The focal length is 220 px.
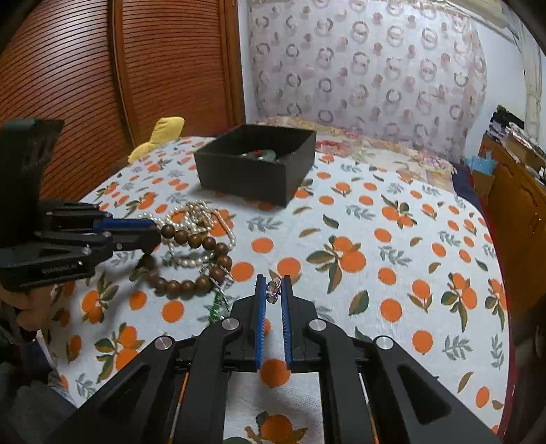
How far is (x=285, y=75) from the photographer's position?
1805mm

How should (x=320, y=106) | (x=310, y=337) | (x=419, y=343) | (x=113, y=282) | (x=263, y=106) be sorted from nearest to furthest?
(x=310, y=337)
(x=419, y=343)
(x=113, y=282)
(x=320, y=106)
(x=263, y=106)

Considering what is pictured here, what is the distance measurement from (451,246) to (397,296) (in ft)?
0.383

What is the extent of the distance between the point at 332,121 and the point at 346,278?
2.096 metres

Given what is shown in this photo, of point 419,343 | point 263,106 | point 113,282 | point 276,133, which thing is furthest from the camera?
point 263,106

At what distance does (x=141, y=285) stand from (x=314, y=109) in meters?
2.174

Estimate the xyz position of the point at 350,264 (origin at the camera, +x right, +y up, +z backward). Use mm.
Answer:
(71, -39, -188)

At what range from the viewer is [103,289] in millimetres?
169

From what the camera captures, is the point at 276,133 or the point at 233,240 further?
the point at 276,133

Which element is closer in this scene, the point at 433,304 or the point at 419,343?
the point at 419,343

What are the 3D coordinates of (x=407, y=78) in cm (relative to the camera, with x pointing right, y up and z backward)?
(117.1, 126.6, -130.3)

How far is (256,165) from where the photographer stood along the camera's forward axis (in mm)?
230

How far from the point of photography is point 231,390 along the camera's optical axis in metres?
0.111

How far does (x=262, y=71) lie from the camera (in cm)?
186.5

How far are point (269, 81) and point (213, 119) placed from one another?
1.168m

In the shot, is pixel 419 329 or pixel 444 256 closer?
pixel 419 329

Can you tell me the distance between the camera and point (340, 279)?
0.579ft

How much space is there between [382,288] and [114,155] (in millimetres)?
1017

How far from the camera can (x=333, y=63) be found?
154.0 centimetres

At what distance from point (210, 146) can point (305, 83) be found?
6.532 ft

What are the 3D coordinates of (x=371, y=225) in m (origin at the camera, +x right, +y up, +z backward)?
(0.110, -0.004, -0.224)

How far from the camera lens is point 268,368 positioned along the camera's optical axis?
0.124 metres

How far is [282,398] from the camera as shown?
0.350 ft
